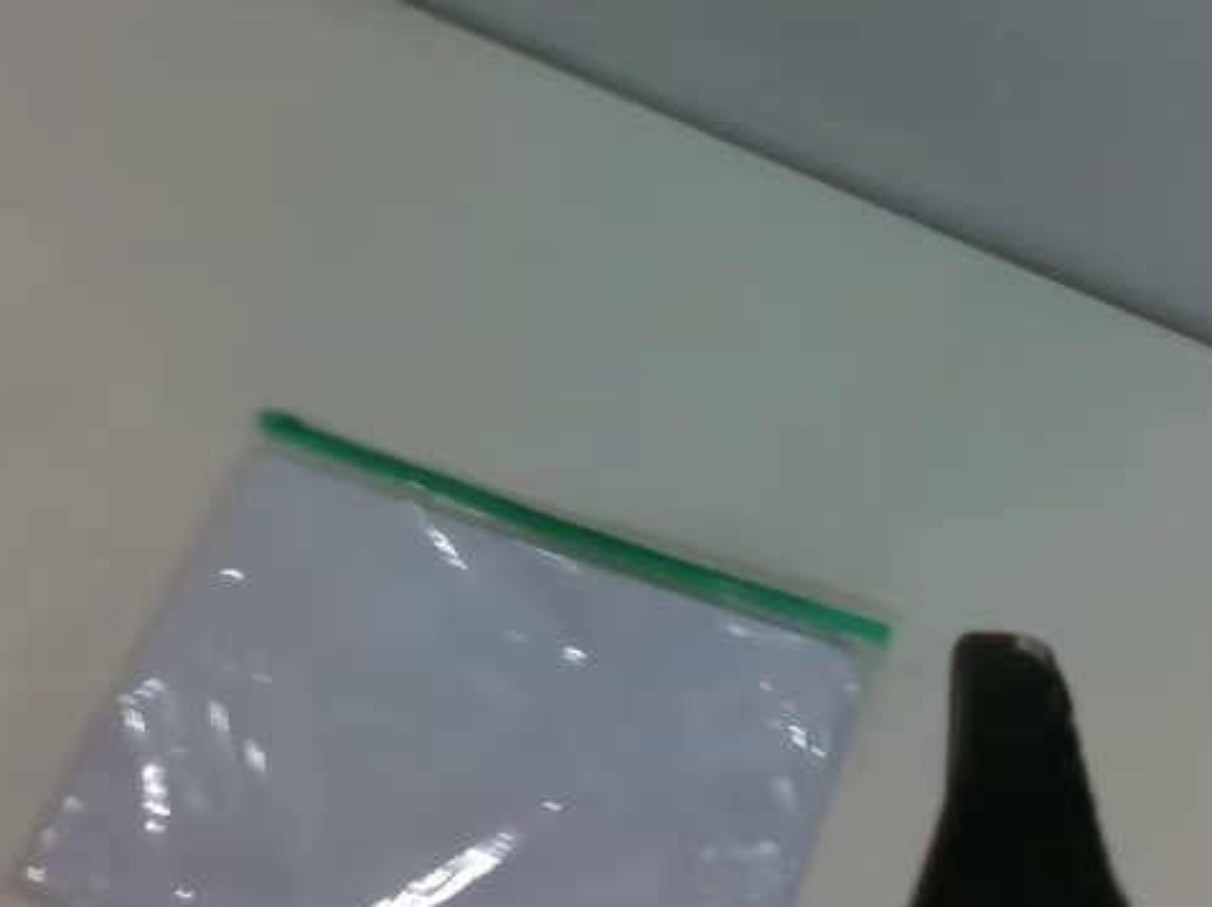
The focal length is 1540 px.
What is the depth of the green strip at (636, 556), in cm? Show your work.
Physical span ~ 32.2 cm
Edge pixels: (256, 423), (882, 642)
Span in the image = sqrt((882 - 256)**2 + (642 - 423)**2) = 663 px
Depth = focal length * physical span / span in the image = 1540 * 32.2 / 663 = 74.8 cm
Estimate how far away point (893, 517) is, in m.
0.741
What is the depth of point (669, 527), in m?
0.737
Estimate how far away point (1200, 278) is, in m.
0.748
